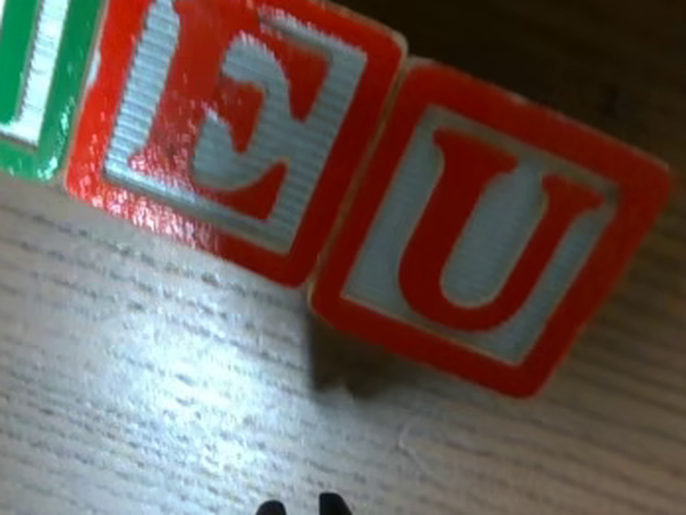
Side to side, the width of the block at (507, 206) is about 3.0 cm.
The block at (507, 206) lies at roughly 6.7 cm from the camera.
